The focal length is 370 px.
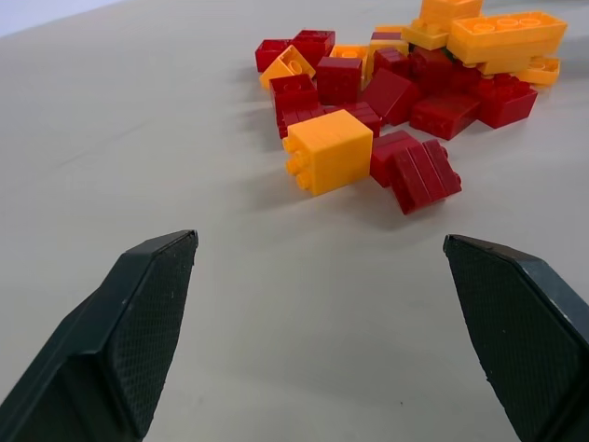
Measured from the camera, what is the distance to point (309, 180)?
0.203m

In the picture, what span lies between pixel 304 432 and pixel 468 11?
27.9 cm

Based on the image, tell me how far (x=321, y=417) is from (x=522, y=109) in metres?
0.235

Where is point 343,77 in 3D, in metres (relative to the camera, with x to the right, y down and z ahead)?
(0.034, -0.100, 0.255)

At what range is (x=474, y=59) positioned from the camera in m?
0.239

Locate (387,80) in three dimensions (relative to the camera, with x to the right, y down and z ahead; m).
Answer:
(0.063, -0.095, 0.249)

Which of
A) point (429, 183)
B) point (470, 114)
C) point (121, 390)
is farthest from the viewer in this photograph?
point (470, 114)

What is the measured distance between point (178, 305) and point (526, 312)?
74 mm

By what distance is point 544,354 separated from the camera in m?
0.063

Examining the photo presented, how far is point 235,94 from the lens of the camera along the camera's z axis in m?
0.313

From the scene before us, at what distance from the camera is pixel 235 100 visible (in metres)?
0.305

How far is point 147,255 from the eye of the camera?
0.240 feet

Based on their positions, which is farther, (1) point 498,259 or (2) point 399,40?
(2) point 399,40

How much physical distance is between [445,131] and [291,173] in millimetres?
103

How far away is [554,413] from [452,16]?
261 mm

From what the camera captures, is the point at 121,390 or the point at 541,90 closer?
the point at 121,390

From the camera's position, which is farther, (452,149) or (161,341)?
(452,149)

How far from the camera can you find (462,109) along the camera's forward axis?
23.8cm

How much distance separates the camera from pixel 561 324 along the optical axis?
0.061 m

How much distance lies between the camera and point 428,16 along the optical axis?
0.260 metres

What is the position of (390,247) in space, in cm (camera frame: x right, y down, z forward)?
(4.6, 1.3, 17.7)

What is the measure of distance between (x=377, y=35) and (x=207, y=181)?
0.601ft

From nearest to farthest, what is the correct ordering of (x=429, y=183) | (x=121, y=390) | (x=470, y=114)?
(x=121, y=390) → (x=429, y=183) → (x=470, y=114)
